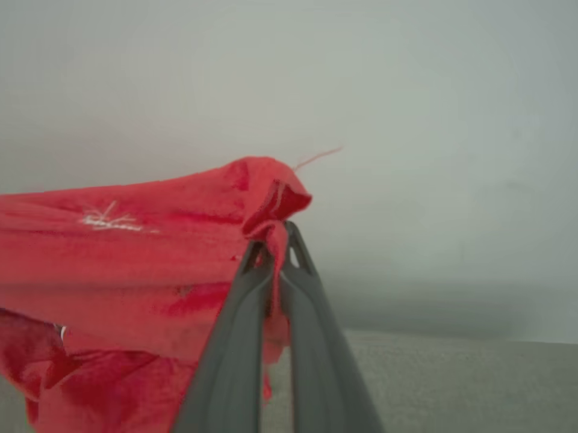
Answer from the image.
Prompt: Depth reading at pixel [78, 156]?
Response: 24.9 cm

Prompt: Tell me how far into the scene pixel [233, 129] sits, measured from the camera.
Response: 22.8 cm

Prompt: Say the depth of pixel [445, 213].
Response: 27.9 cm

